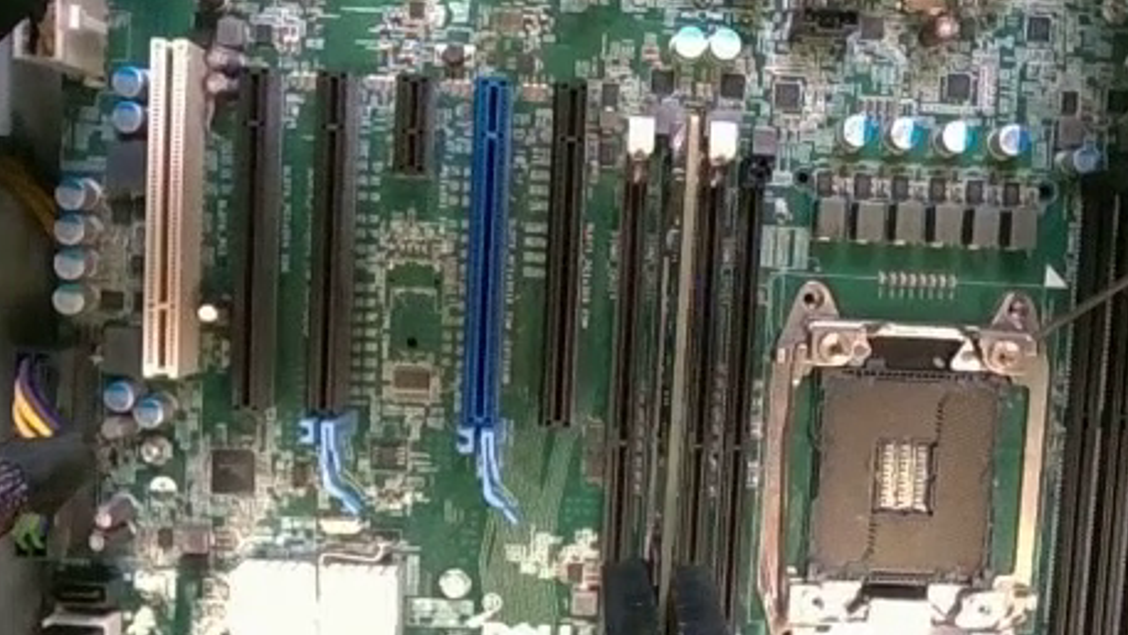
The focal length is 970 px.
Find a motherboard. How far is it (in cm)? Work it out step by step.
Pixel: (502, 260)
Edges: (61, 313), (1077, 273)
Span in the image = sqrt((1077 - 61)**2 + (313 - 273)**2) = 1017 px
Actual span ~ 27.3 cm
Distance = focal length * actual span / span in the image = 970 * 27.3 / 1017 = 26.0 cm
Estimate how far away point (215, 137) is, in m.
0.260
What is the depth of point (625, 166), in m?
0.261
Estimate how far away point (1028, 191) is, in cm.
26.4
